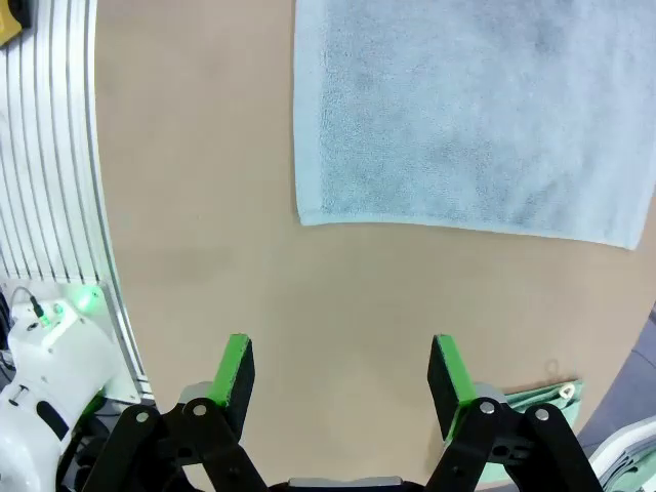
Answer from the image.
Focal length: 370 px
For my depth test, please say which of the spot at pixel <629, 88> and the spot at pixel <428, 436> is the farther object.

the spot at pixel <428, 436>

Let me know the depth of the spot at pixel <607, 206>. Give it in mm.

approx. 275 mm

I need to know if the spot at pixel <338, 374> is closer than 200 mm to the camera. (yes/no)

no

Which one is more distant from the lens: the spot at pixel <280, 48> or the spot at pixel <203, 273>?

the spot at pixel <203, 273>

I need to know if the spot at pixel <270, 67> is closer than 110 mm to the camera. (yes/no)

no

